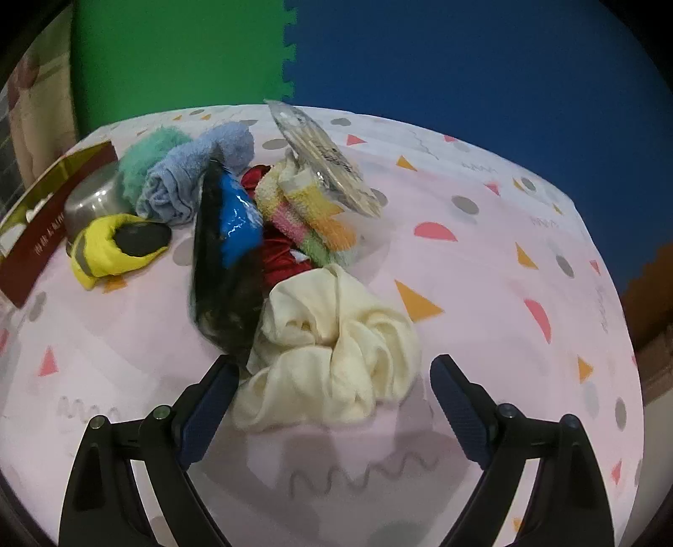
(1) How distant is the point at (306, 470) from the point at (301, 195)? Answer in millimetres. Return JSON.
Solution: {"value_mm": 130}
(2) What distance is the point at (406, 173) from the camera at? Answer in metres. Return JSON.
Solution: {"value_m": 0.251}
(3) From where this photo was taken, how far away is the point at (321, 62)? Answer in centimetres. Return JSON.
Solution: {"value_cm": 30.9}
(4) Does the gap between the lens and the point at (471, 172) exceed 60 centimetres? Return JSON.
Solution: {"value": false}
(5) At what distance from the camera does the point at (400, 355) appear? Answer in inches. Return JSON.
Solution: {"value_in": 4.3}
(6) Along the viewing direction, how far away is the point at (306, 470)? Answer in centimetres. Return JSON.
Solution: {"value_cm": 9.3}
